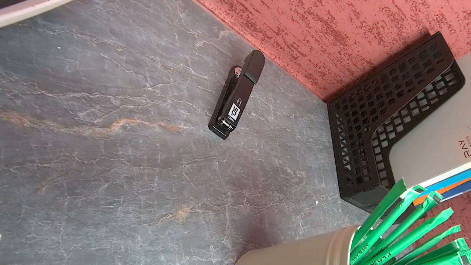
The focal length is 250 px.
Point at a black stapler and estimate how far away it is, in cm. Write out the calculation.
Position in the image: (242, 80)
Edge pixels: (216, 134), (255, 50)
Size in pixels = √((255 − 216)² + (134 − 50)²) = 93 px
True size ≈ 14.6 cm
Depth = focal length × true size ÷ size in pixels = 250 × 14.6 ÷ 93 = 39.2 cm
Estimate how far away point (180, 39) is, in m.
0.381
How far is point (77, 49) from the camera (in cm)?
26.8
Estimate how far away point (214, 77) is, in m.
0.403
